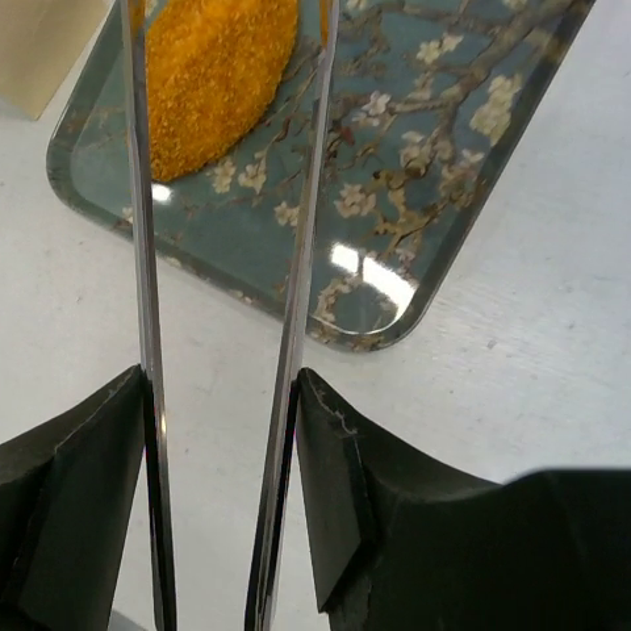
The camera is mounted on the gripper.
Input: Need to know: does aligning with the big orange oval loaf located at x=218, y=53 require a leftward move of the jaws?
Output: Yes.
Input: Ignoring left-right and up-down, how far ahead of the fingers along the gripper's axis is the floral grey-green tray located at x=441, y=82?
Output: That'd be 25.5 centimeters.
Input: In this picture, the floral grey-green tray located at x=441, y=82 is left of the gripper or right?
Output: Right, as far as I can tell.
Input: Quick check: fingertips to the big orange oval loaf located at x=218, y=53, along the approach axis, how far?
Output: Roughly 24.6 centimeters.
